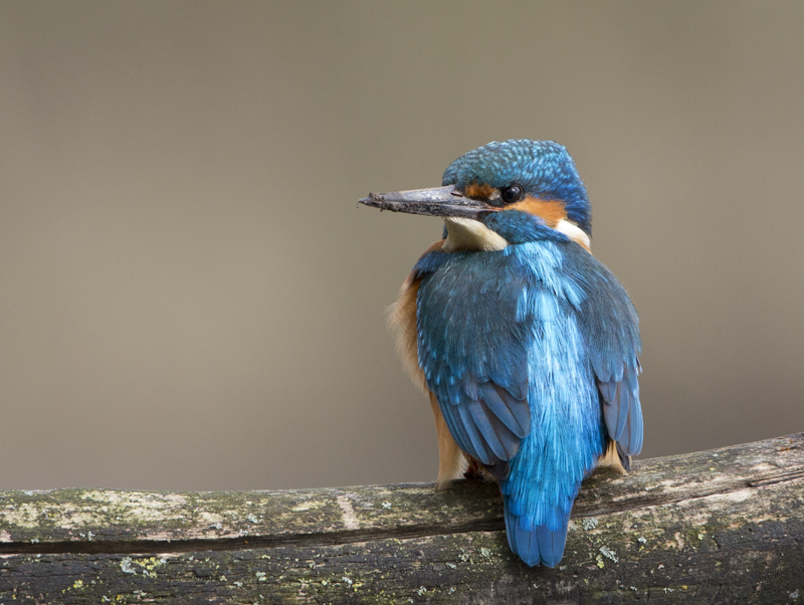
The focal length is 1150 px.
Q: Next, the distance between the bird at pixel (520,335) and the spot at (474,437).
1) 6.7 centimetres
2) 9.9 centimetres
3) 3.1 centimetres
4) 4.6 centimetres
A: 3)
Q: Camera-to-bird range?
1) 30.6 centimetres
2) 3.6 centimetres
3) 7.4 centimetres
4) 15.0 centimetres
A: 1)
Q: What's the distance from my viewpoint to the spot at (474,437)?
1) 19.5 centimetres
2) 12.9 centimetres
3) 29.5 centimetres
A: 3)
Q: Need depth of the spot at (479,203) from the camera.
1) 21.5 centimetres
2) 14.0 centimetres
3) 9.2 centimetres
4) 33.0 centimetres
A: 4)
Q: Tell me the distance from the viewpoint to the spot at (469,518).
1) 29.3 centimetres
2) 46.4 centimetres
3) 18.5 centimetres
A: 1)
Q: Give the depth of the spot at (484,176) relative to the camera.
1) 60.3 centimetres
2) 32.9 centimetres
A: 2)
